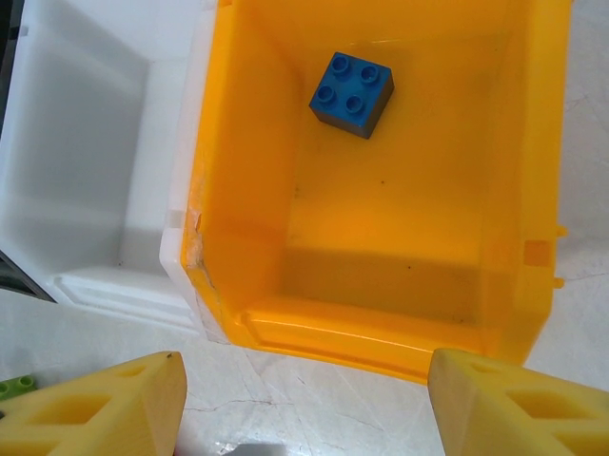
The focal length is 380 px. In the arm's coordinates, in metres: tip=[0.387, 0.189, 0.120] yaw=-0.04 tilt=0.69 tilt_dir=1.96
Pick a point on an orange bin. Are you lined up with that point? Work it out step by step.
Orange bin: at (361, 324)
Where the gripper would land, going straight down: (355, 338)
Gap right in the image ≈ 0.003 m
Gap up in the image ≈ 0.006 m
Image right, in the arm's axes = (cos(yaw), sin(yaw)) = (cos(-0.04), sin(-0.04)) = (0.999, -0.040)
Image up, in the arm's axes = (-sin(yaw), cos(yaw)) = (0.040, 0.999)
Move = gap right × image right + gap up × image up = 0.003 × (0.999, -0.040) + 0.006 × (0.040, 0.999) = (0.003, 0.006) m
Goal = tip + move = (0.387, 0.189) + (0.003, 0.006) = (0.390, 0.195) m
Distance to move = √(0.003² + 0.006²) = 0.007 m
Lined up (within 0.02 m)? 0.007 < 0.02, so yes
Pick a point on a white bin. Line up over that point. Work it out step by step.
White bin: at (86, 161)
Where the gripper would land, going straight down: (355, 338)
Gap right in the image ≈ -0.159 m
Gap up in the image ≈ 0.096 m
Image right, in the arm's axes = (cos(yaw), sin(yaw)) = (cos(-0.04), sin(-0.04)) = (0.999, -0.040)
Image up, in the arm's axes = (-sin(yaw), cos(yaw)) = (0.040, 0.999)
Move = gap right × image right + gap up × image up = -0.159 × (0.999, -0.040) + 0.096 × (0.040, 0.999) = (-0.155, 0.102) m
Goal = tip + move = (0.387, 0.189) + (-0.155, 0.102) = (0.232, 0.291) m
Distance to move = √((-0.155)² + 0.102²) = 0.186 m
Already lined up (within 0.02 m)? 0.186 ≥ 0.02, so no
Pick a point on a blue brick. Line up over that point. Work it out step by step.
Blue brick: at (351, 93)
Where the gripper would land, going straight down: (355, 338)
Gap right in the image ≈ -0.002 m
Gap up in the image ≈ 0.116 m
Image right, in the arm's axes = (cos(yaw), sin(yaw)) = (cos(-0.04), sin(-0.04)) = (0.999, -0.040)
Image up, in the arm's axes = (-sin(yaw), cos(yaw)) = (0.040, 0.999)
Move = gap right × image right + gap up × image up = -0.002 × (0.999, -0.040) + 0.116 × (0.040, 0.999) = (0.003, 0.116) m
Goal = tip + move = (0.387, 0.189) + (0.003, 0.116) = (0.390, 0.305) m
Distance to move = √(0.003² + 0.116²) = 0.116 m
Already lined up (within 0.02 m)? 0.116 ≥ 0.02, so no
